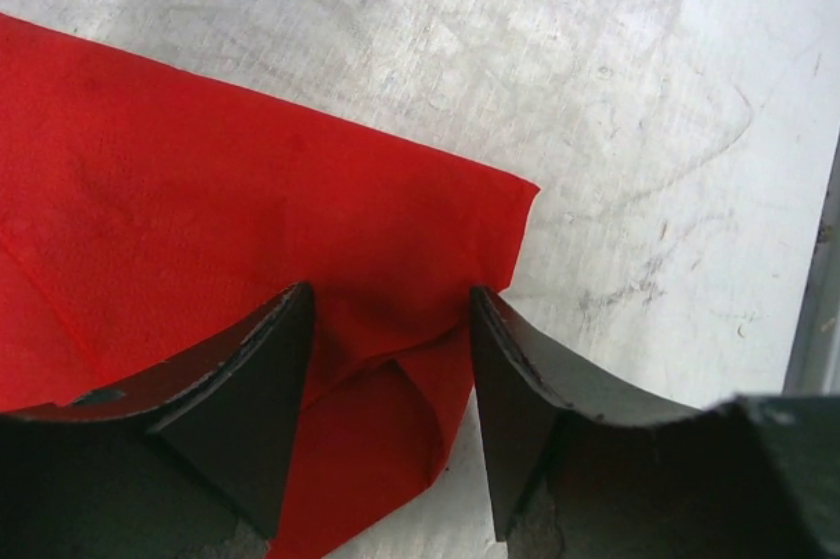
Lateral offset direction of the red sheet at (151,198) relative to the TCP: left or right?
left
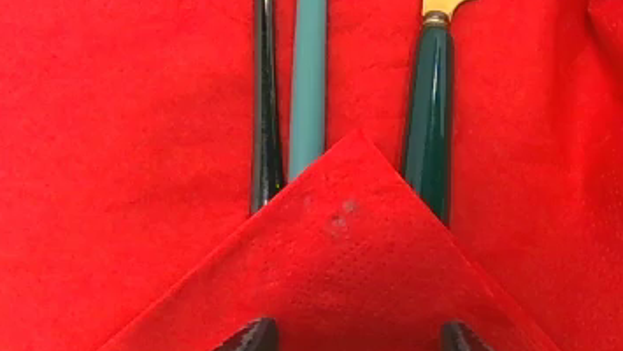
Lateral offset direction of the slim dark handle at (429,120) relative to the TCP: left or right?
right
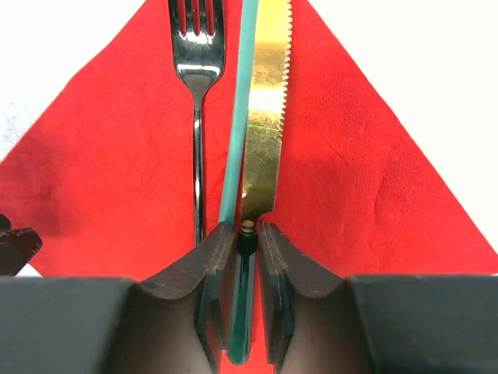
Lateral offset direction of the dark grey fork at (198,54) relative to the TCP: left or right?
left
